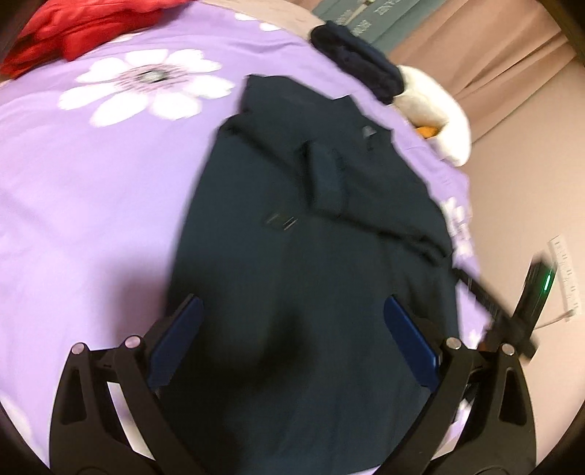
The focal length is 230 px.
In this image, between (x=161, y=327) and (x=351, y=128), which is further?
(x=351, y=128)

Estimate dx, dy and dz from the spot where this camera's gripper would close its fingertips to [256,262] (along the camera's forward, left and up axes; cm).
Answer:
(6.9, 3.2, 0.8)

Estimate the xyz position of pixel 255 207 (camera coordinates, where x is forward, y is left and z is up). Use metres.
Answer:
(0.224, 0.037, 0.026)

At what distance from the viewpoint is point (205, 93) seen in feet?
0.926

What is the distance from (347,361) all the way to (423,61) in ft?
4.803

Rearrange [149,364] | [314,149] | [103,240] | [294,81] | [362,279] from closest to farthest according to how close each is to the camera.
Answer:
[149,364]
[103,240]
[362,279]
[314,149]
[294,81]

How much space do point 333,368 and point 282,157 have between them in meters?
0.243

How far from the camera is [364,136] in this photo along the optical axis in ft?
1.518

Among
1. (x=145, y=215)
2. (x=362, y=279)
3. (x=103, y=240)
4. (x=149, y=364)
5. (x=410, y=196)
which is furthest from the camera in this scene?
(x=410, y=196)

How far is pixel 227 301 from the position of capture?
16.9 centimetres

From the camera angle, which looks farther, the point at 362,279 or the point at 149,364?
the point at 362,279

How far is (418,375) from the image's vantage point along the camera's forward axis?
0.220 feet

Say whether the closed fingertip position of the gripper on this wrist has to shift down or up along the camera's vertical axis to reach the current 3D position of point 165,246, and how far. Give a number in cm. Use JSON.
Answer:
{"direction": "up", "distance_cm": 2.3}

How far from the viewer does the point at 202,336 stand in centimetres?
14.7

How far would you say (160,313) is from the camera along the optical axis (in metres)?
0.148

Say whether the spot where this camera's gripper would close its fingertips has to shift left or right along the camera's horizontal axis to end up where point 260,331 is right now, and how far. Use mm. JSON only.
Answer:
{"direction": "left", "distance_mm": 26}

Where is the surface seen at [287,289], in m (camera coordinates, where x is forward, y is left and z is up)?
(0.202, 0.004, -0.052)

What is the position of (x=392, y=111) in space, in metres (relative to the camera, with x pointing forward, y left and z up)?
(0.586, -0.317, 0.383)

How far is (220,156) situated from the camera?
0.750ft

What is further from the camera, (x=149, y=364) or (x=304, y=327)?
(x=304, y=327)

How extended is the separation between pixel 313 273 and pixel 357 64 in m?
0.579

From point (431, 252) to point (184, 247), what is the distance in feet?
1.394

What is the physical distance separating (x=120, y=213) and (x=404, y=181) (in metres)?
0.529

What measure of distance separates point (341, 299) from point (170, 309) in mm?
163

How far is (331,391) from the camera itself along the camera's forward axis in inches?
6.94

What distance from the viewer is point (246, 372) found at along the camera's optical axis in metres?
0.151

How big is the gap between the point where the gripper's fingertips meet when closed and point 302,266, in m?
0.089
